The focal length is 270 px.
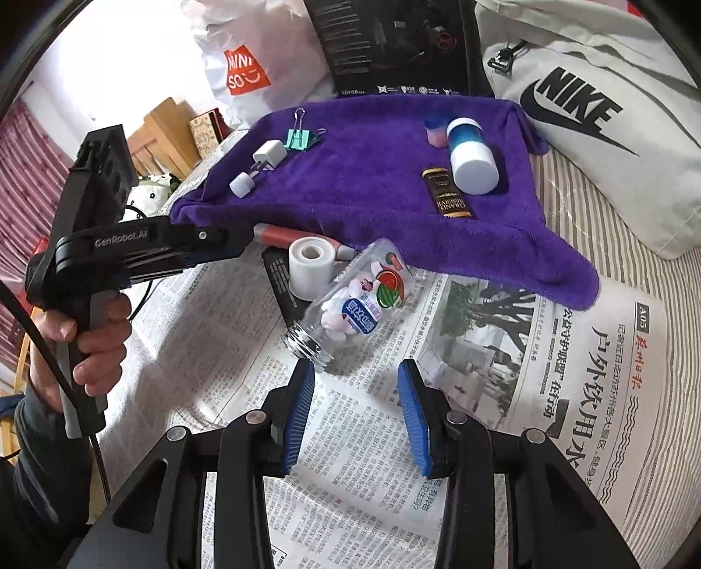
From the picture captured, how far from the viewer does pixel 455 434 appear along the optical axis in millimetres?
71

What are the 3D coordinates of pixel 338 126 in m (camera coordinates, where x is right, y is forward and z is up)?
(-0.023, 0.290, 0.216)

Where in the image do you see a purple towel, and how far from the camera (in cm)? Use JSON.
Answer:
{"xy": [386, 175], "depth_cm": 22.0}

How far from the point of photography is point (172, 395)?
166 mm

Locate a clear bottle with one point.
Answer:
(351, 302)

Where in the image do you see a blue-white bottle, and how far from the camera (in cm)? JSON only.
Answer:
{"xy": [471, 156], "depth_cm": 16.1}

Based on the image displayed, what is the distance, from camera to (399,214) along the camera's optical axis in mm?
150

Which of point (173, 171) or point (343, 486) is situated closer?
point (343, 486)

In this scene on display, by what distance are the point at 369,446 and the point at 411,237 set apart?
12.1 centimetres

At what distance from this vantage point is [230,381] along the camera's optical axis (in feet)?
0.542

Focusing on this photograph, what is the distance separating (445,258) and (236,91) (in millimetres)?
411

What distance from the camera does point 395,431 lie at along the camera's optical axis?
0.425ft

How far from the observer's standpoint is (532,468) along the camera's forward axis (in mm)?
52

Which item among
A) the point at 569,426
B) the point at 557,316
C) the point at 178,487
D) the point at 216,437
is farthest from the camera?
the point at 557,316

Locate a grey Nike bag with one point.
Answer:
(583, 101)

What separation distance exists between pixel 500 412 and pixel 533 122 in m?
0.277

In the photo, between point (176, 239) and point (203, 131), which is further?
point (203, 131)

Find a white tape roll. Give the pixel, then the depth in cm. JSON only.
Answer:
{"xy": [309, 263], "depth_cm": 15.6}

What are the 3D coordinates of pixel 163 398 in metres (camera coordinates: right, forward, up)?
(-0.155, 0.164, -0.081)

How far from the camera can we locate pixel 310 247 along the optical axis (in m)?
0.164

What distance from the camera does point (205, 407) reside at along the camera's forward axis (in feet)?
0.511

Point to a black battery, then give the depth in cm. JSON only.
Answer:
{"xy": [447, 197], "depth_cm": 17.8}

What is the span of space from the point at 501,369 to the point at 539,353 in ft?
0.083
